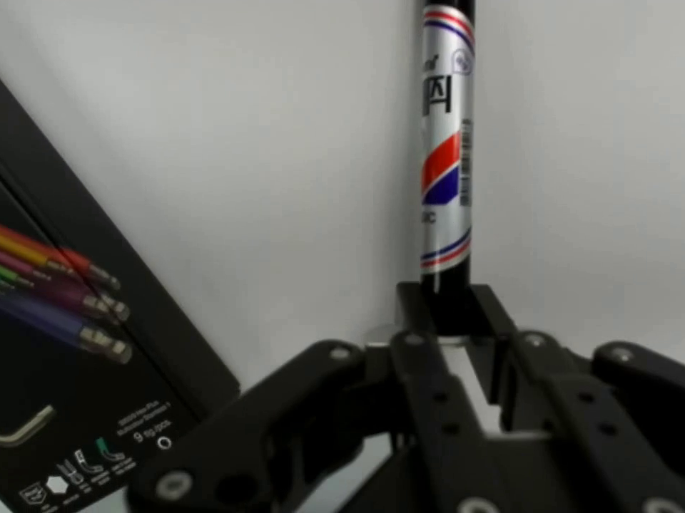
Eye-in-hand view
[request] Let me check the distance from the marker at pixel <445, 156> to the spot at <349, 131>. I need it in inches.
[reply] 1.6 in.
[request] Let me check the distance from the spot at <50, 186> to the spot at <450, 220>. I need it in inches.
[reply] 5.3 in.
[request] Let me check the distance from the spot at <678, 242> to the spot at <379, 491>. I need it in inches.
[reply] 6.3 in.
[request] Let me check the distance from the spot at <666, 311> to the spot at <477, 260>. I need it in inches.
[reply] 2.9 in.
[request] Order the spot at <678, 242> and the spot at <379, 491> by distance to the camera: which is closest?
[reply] The spot at <379, 491>.
